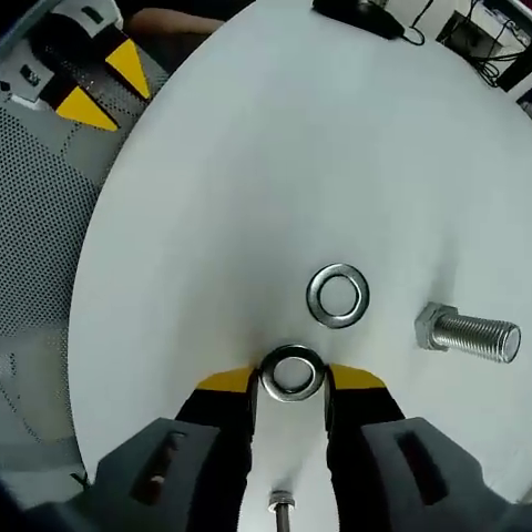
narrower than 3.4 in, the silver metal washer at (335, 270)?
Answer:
Yep
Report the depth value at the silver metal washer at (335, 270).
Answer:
12.5 cm
